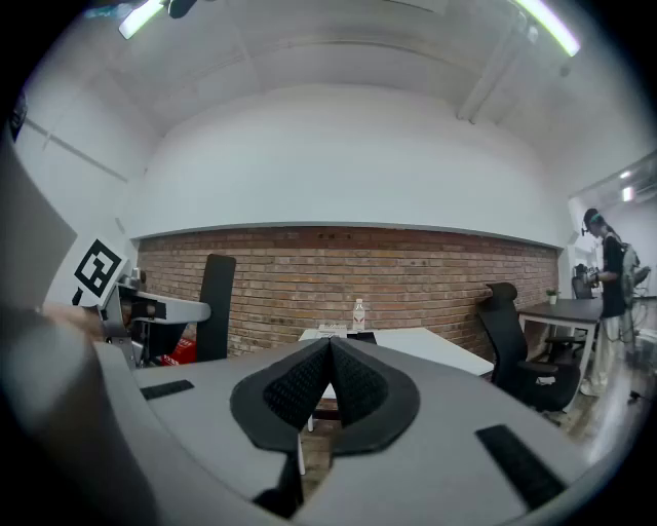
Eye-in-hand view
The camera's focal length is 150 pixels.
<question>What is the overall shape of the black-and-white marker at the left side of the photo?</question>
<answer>Square</answer>
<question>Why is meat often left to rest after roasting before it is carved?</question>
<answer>Resting helps the meat keep more of its juices when it is cut.</answer>
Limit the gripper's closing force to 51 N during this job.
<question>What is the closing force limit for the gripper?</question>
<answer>51 N</answer>
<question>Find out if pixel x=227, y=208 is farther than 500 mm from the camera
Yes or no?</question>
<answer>yes</answer>
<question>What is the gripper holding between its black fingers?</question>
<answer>Nothing</answer>
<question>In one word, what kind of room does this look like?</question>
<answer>Office</answer>
